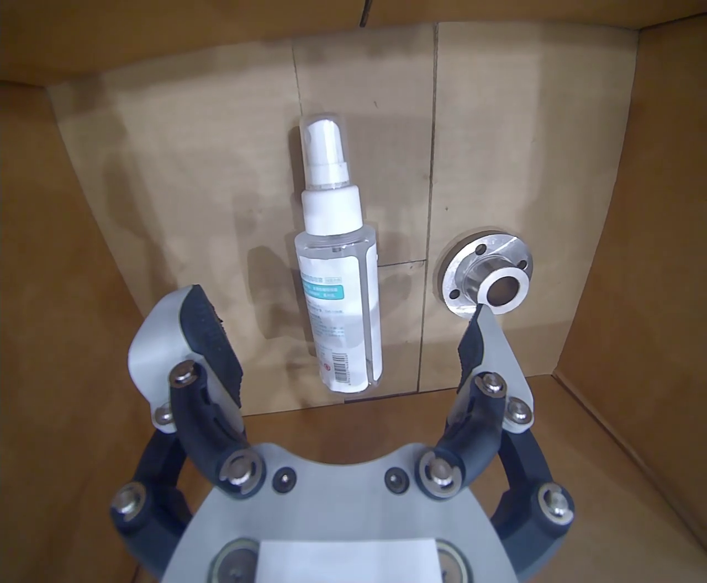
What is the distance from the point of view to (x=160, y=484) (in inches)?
2.74

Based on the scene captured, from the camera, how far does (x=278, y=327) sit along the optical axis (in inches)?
7.61

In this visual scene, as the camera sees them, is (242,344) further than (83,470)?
Yes

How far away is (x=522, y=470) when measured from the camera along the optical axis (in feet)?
0.229

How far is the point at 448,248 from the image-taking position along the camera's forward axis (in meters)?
0.171

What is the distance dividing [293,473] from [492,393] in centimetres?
6.1

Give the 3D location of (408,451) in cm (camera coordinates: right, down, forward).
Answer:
(1.5, 3.7, 6.1)

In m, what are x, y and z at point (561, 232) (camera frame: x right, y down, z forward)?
(0.145, -0.042, 0.169)

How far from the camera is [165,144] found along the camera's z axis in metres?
0.138

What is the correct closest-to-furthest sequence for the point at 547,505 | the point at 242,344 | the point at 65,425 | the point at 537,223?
the point at 547,505 → the point at 65,425 → the point at 537,223 → the point at 242,344

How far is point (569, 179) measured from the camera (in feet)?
0.505

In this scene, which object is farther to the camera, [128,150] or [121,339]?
[121,339]

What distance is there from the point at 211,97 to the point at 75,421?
0.183 meters

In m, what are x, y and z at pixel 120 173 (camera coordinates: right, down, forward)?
(-0.128, -0.069, 0.143)

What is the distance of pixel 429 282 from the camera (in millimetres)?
182

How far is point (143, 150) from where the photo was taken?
139mm

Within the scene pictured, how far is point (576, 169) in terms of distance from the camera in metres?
0.151

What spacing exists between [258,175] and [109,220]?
9.8 centimetres

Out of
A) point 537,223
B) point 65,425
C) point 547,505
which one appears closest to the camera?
point 547,505

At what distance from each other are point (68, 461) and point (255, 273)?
13.8 cm

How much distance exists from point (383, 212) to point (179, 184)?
0.394ft

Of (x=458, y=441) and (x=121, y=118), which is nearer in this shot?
(x=458, y=441)

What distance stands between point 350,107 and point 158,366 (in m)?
0.146
